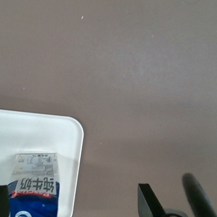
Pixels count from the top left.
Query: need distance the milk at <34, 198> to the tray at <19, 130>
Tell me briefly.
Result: I get 0.165 meters.
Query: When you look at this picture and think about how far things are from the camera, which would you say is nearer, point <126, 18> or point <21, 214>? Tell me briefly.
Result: It looks like point <21, 214> is nearer.
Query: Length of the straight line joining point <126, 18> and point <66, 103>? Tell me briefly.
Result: About 0.188 meters, straight-line.
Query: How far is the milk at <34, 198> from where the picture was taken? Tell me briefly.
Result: The milk at <34, 198> sits about 0.243 meters away.
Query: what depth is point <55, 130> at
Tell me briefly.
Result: The depth is 0.392 meters.
